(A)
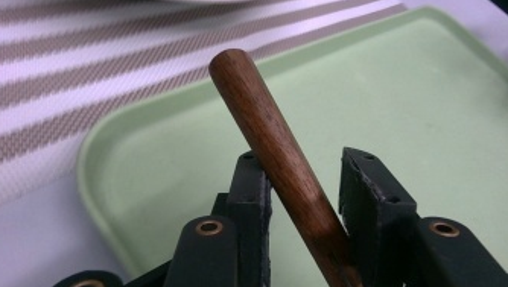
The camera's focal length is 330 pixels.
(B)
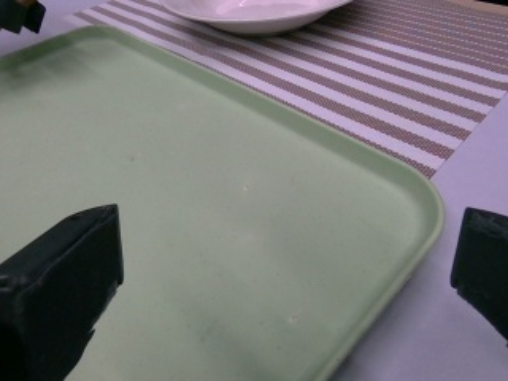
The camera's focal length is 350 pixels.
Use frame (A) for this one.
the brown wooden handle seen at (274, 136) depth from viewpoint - 8.6 centimeters.
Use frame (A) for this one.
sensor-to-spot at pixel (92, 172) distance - 13.0 centimeters.
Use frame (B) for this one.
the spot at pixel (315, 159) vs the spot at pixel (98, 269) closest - The spot at pixel (98, 269).
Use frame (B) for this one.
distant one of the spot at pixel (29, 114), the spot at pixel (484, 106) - The spot at pixel (29, 114).
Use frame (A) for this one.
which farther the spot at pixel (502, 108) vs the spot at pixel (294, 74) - The spot at pixel (502, 108).
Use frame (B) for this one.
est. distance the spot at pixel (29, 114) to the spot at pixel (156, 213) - 16.4 centimeters.
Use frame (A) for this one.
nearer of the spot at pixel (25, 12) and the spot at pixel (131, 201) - The spot at pixel (131, 201).
